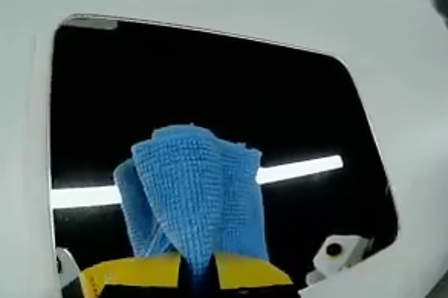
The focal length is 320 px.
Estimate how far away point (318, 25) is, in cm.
27.7
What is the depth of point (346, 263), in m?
0.172
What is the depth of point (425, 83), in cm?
35.6
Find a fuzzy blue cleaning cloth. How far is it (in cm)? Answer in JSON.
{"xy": [187, 184], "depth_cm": 12.8}
